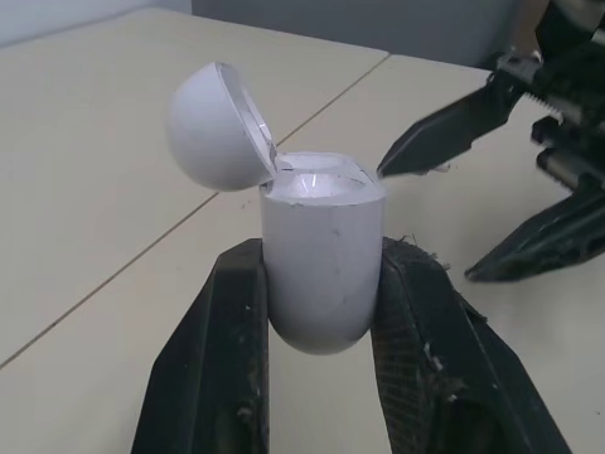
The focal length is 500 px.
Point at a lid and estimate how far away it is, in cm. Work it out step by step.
Position in the image: (219, 138)
Edge pixels: (186, 81), (245, 187)
Apparent span = √((245 − 186)² + (187 − 81)²) = 121 px
Real span ≈ 2.0 cm
Distance = focal length × real span / apparent span = 500 × 2.0 / 121 = 8.3 cm
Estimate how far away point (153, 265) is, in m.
0.263
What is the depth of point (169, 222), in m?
0.294
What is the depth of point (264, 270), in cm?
8.1
